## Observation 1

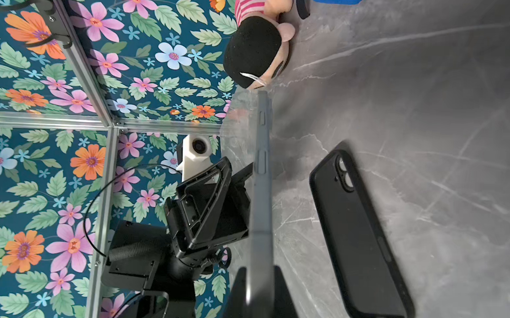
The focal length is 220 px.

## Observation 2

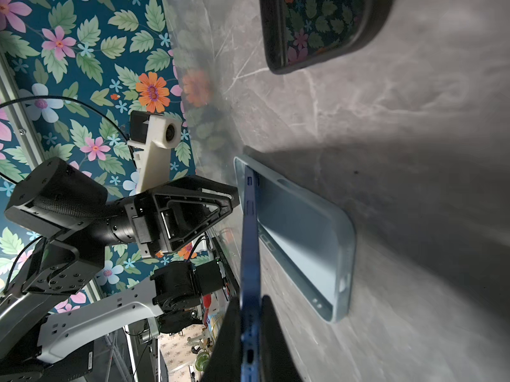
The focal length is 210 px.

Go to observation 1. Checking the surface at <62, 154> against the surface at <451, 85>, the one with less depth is the surface at <451, 85>.
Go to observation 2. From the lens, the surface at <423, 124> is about 6.9 cm away.
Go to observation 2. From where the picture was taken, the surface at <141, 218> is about 21.6 cm away.
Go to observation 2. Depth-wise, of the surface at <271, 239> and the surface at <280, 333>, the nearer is the surface at <280, 333>.
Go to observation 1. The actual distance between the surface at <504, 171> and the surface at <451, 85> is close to 5.8 cm.
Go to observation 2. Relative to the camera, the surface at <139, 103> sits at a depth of 62.5 cm.
